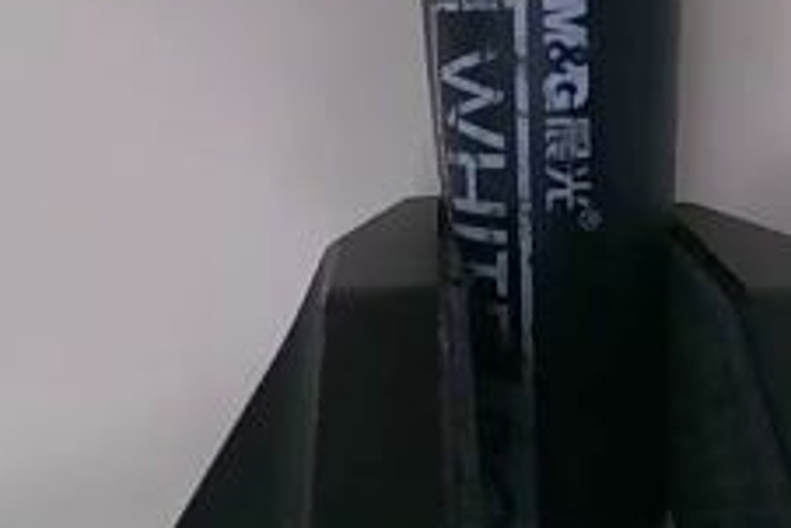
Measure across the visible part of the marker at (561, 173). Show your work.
True span ~ 1.5 cm
Endpoints: (444, 175), (675, 173)
Apparent span = sqrt((675 - 444)**2 + (175 - 173)**2) = 231 px
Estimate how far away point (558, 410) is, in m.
0.087
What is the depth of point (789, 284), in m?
0.078
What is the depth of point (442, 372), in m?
0.071
